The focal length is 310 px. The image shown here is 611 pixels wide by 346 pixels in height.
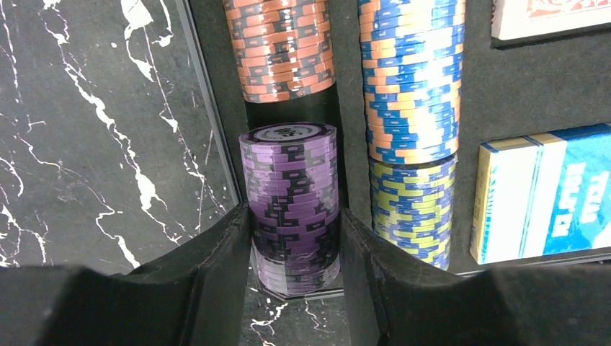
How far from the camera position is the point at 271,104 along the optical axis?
0.397 feet

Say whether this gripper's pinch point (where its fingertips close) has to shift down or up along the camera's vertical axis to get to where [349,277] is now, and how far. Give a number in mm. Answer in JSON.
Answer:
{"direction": "down", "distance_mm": 20}

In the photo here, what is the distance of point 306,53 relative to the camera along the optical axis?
0.113 metres

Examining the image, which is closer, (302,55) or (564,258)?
(302,55)

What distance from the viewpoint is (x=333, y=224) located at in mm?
132

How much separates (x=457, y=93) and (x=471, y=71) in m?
0.018

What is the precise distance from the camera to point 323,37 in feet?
0.379

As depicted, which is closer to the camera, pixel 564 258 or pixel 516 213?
pixel 516 213

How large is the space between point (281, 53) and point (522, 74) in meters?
0.102

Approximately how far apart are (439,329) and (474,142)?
0.384ft

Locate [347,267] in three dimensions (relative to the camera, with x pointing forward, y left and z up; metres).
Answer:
(0.118, -0.018, -0.035)

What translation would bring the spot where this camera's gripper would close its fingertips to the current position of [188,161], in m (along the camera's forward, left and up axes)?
(0.052, 0.070, 0.027)

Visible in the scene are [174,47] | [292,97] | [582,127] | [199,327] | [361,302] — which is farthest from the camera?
[174,47]

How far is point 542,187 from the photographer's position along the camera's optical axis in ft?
0.471

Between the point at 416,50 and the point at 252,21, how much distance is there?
0.192ft

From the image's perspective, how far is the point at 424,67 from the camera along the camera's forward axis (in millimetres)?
112

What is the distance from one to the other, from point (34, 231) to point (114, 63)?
0.468 feet

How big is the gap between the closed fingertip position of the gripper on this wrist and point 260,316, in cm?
15.7

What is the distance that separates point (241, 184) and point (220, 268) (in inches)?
2.73

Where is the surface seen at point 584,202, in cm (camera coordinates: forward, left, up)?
(14.8, -13.7, -1.3)

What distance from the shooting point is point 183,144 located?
19.6 cm

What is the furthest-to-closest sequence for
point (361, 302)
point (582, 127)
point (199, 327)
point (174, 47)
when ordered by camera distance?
1. point (174, 47)
2. point (582, 127)
3. point (361, 302)
4. point (199, 327)

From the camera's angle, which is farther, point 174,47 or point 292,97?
point 174,47

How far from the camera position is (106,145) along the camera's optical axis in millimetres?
195

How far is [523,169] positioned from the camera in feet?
0.458

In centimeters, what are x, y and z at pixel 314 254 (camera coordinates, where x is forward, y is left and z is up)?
(12.9, -0.6, -3.2)

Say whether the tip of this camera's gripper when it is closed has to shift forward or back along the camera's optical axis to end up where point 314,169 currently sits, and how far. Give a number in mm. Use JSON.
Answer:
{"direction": "back", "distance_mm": 34}
